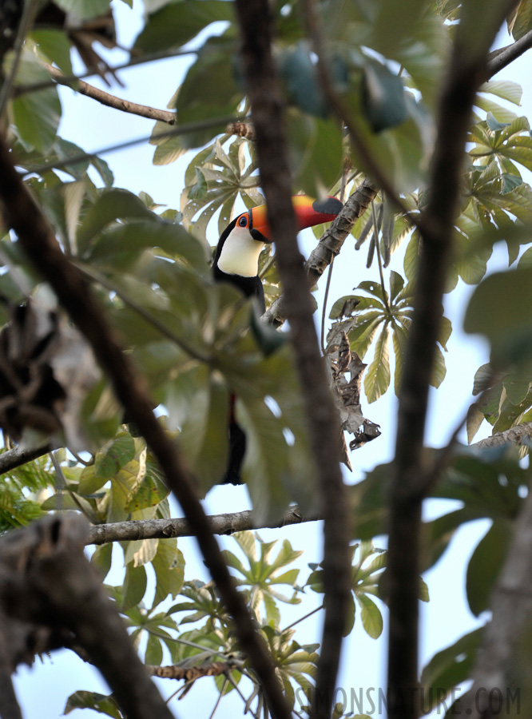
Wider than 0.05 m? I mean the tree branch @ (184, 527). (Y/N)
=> N
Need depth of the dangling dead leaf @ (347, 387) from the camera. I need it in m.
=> 1.8
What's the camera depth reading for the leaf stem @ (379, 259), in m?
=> 1.9
